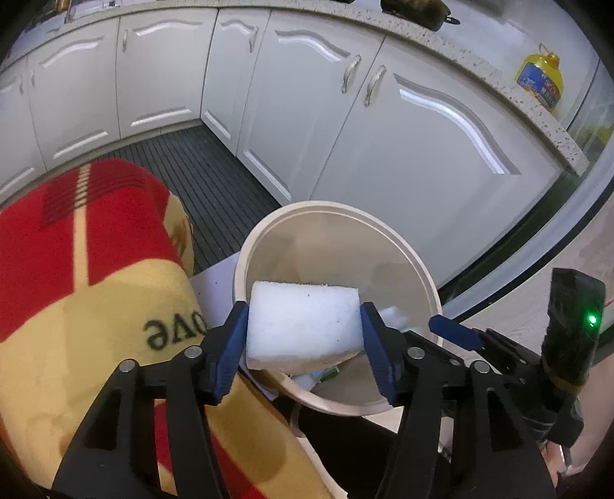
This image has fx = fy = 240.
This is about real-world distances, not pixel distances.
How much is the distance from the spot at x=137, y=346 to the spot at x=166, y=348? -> about 0.7 inches
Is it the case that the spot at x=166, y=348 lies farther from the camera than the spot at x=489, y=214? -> no
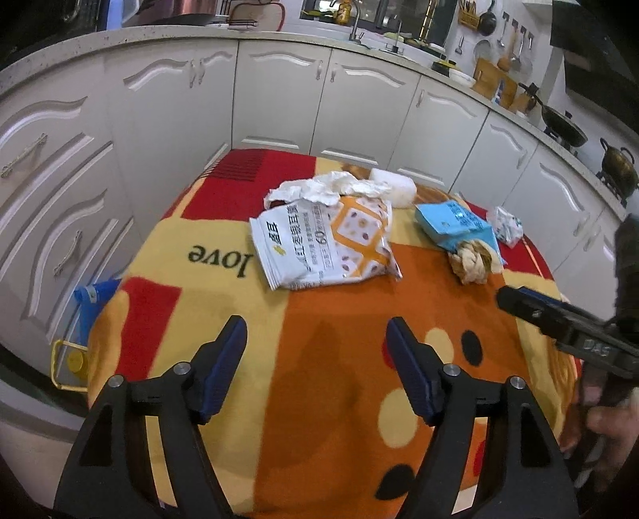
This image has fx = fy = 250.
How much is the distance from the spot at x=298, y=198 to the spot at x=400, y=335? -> about 6.3 inches
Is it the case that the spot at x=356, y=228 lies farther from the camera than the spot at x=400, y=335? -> yes
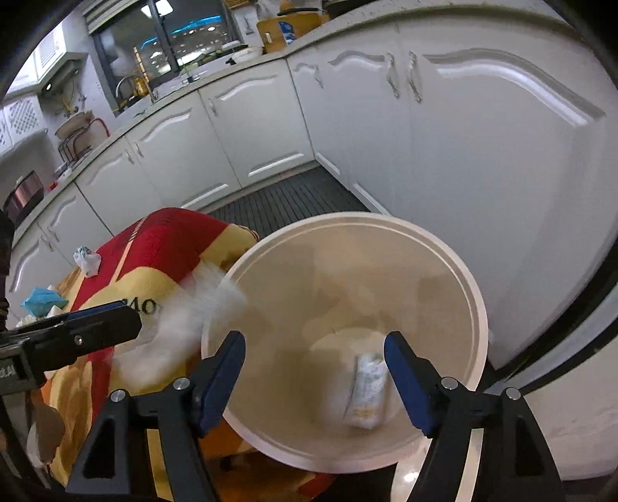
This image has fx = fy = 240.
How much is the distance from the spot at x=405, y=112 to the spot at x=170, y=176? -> about 47.7 inches
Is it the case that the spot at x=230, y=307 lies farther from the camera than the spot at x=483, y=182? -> no
